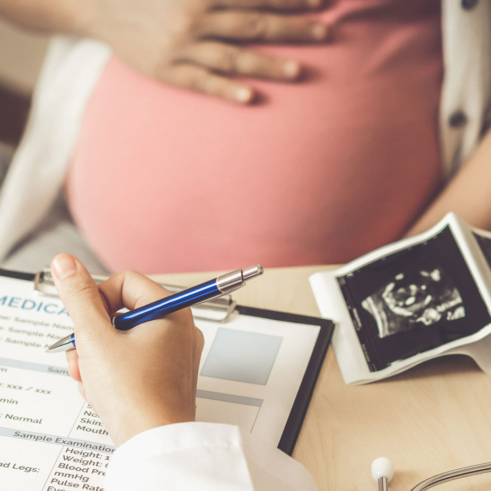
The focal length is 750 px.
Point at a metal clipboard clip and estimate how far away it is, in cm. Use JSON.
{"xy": [200, 310], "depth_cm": 48.7}
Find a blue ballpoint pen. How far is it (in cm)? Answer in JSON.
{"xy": [173, 302], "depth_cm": 40.6}
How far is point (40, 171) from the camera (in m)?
0.668
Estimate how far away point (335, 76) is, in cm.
58.2
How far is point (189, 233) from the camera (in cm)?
60.3
